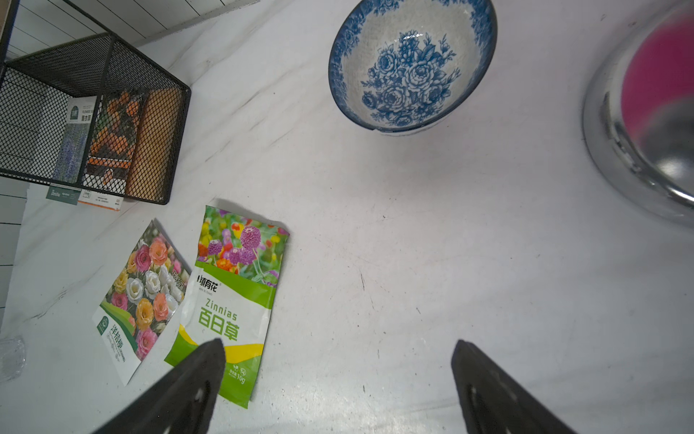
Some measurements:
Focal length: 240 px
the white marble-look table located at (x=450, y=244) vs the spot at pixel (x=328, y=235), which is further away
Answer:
The spot at pixel (x=328, y=235).
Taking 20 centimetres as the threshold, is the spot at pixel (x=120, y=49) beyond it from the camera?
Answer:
Yes.
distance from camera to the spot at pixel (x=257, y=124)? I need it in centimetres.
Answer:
30.0 centimetres.
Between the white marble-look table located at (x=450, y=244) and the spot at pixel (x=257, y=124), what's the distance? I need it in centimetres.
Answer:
25.2 centimetres.
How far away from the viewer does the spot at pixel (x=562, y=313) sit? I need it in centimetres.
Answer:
17.2 centimetres.
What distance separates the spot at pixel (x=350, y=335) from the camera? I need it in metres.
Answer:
0.224 metres.
